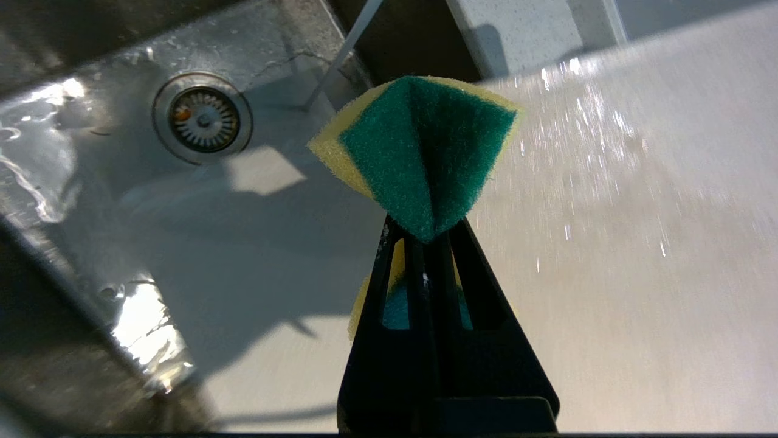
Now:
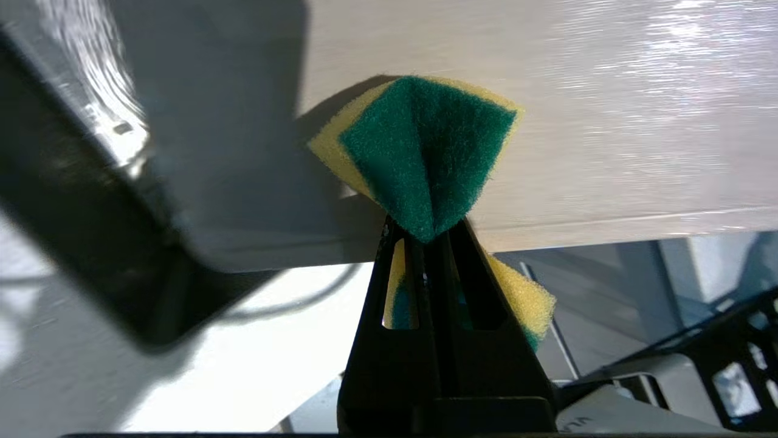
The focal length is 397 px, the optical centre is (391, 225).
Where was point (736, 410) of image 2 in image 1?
out of view
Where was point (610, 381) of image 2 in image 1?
out of view
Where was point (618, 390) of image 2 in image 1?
out of view
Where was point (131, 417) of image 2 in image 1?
out of view
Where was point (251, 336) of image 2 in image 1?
out of view
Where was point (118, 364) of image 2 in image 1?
out of view
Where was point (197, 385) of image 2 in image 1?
out of view
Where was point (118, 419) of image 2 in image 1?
out of view
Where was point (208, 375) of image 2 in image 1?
out of view
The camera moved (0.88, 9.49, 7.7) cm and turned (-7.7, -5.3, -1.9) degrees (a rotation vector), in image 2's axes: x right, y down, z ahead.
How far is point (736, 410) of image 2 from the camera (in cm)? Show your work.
In image 1: out of view, so can't triangulate
Depth by eye ≈ 44.5 cm
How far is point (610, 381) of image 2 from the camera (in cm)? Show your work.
In image 1: out of view, so can't triangulate
Depth by eye ≈ 42.1 cm
